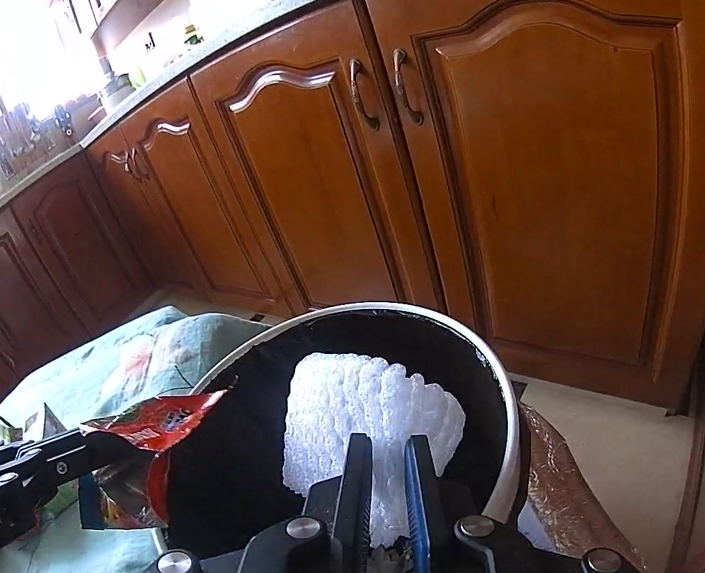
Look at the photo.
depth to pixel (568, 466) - 426 mm
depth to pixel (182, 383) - 318 mm
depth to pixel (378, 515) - 123 mm
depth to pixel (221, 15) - 988 mm
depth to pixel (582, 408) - 673 mm
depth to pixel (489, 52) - 439 mm
